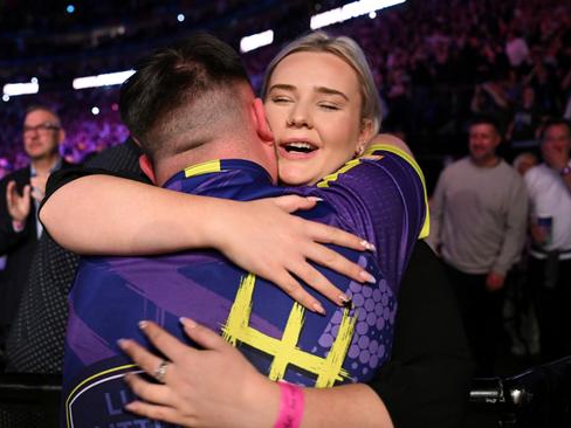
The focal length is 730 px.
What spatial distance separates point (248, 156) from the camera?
1.29 meters

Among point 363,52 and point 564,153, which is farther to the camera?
point 564,153

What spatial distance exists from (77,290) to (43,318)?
760mm

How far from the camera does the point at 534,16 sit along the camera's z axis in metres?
11.3

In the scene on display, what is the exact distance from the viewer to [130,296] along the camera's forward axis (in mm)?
1175

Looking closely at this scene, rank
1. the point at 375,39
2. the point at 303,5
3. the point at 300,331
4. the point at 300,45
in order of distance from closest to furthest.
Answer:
the point at 300,331 → the point at 300,45 → the point at 375,39 → the point at 303,5

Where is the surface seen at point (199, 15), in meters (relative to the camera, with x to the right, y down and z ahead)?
(-3.49, -8.05, 29.34)

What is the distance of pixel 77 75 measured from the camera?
3334 centimetres

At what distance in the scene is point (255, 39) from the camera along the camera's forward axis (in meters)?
23.4

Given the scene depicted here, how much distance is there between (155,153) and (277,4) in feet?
80.4

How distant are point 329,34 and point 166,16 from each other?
1252 inches

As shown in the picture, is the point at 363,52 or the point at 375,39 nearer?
the point at 363,52

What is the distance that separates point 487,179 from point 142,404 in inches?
192

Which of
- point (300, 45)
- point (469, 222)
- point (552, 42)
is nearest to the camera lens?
point (300, 45)

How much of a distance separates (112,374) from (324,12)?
18.8 metres

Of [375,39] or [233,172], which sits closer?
[233,172]

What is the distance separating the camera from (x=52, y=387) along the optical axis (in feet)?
5.91

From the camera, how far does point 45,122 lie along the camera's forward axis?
4.61 meters

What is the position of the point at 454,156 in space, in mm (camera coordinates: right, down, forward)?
(2239, -768, 9711)

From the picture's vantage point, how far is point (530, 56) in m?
10.7

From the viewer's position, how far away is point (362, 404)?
4.00 ft

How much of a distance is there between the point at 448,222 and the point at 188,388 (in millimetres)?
4898

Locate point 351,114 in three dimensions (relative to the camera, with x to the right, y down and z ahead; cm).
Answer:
(16, -24, 177)
